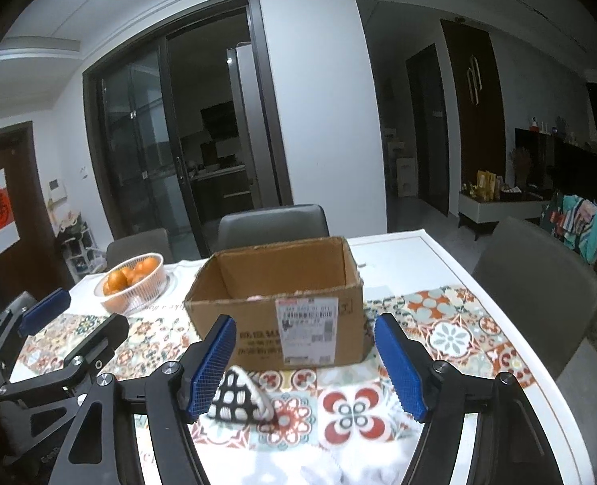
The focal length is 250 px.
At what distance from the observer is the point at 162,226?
175.6cm

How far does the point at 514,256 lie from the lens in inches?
15.22

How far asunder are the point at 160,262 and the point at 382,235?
0.680 meters

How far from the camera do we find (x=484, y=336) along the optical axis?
1.007 feet

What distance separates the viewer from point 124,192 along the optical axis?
1638 millimetres

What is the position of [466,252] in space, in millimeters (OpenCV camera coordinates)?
(1465, 75, 1805)

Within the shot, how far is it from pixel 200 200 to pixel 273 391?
3.547m

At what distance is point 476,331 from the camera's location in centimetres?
32.1

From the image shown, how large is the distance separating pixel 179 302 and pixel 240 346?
0.331m

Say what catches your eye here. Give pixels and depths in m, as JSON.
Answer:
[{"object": "white table", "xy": [429, 256], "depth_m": 0.566}]

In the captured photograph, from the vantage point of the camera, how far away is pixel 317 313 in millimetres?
287

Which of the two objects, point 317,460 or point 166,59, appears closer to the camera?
point 317,460

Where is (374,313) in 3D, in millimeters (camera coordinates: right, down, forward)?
(139, 131, 427)

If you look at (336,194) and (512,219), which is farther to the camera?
(336,194)

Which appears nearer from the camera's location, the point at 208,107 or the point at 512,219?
the point at 512,219

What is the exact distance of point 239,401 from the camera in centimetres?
25.5

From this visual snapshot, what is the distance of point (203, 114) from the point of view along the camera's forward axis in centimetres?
309.5

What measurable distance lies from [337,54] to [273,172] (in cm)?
86.5
